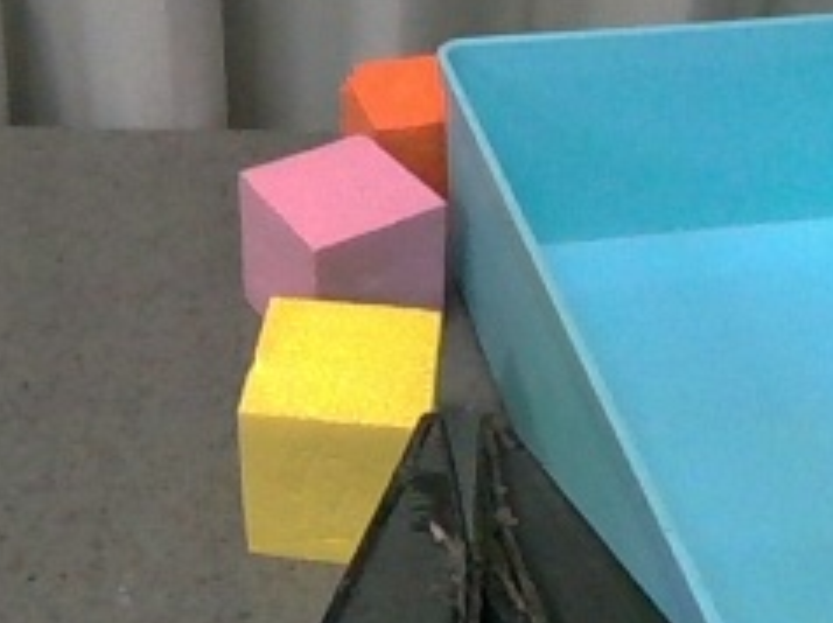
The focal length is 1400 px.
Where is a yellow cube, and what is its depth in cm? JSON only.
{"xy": [344, 376], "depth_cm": 43.8}
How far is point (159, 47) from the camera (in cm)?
68.7
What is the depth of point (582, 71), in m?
0.57
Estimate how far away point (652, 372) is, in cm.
53.3
